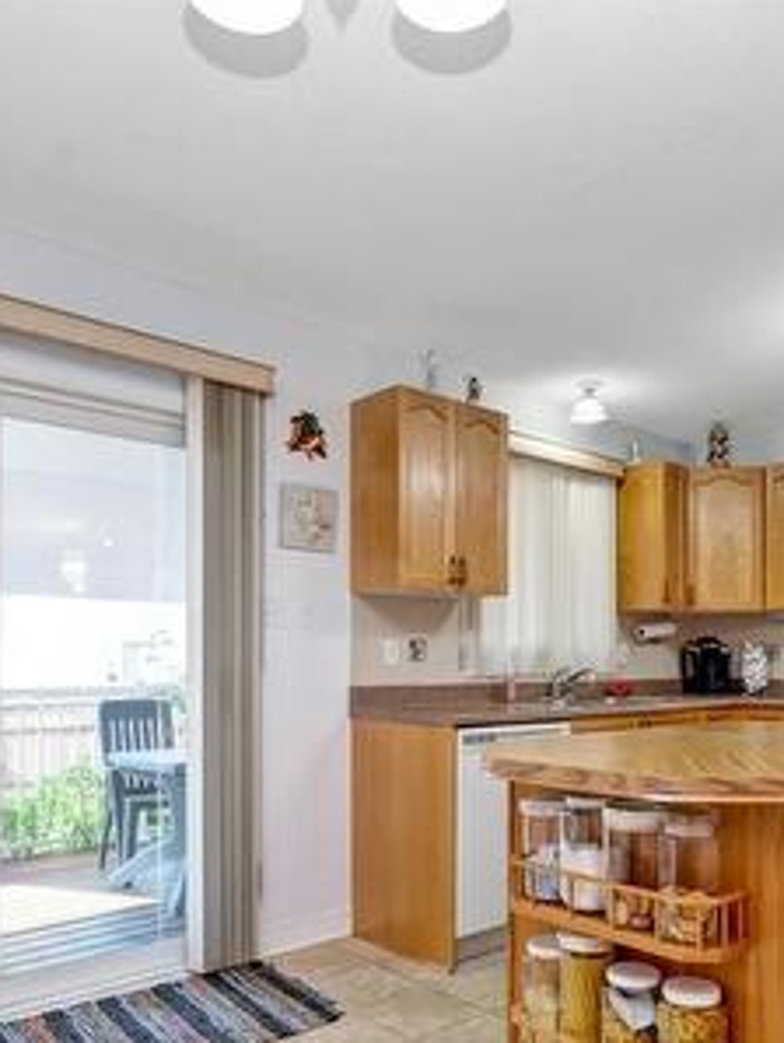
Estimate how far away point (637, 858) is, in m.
1.704
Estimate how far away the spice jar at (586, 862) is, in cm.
176.9
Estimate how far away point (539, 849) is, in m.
1.860
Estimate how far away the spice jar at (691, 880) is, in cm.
160.6
